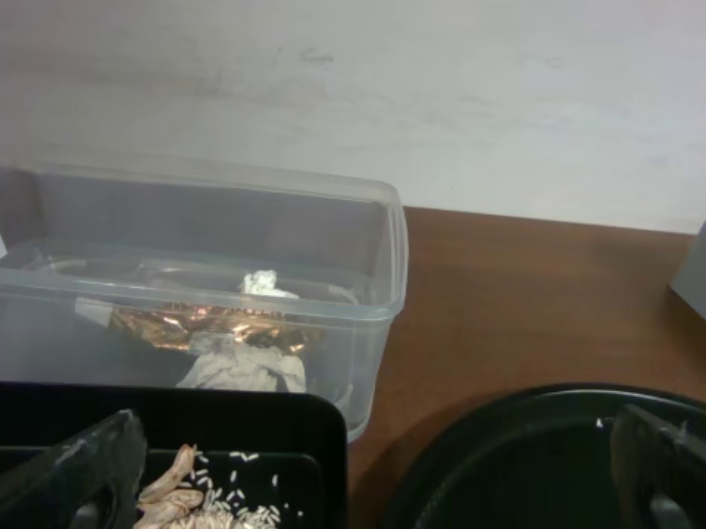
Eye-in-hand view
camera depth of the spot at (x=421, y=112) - 571 millimeters
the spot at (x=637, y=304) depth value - 474 millimeters
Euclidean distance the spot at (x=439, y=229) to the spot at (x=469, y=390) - 268 millimeters
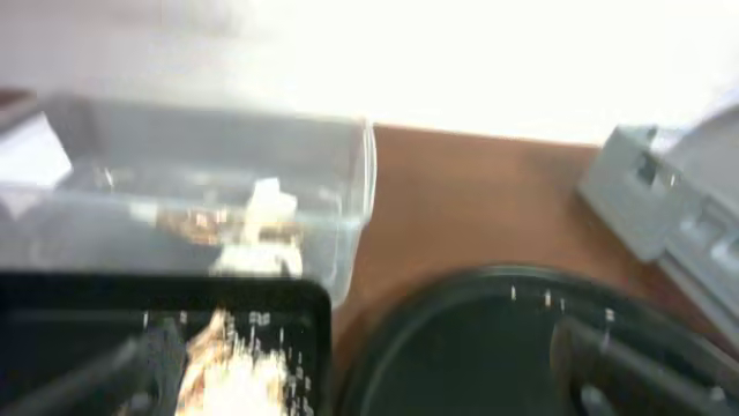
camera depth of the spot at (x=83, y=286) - 283 millimeters
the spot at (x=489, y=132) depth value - 661 millimeters
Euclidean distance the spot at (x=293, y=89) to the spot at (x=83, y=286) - 411 millimeters
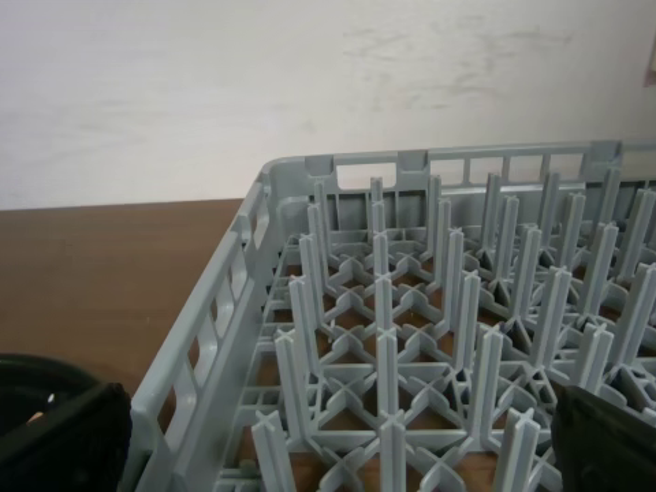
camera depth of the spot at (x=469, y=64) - 540 millimeters
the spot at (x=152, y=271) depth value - 497 millimeters
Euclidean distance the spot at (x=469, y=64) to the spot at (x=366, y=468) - 477 millimeters
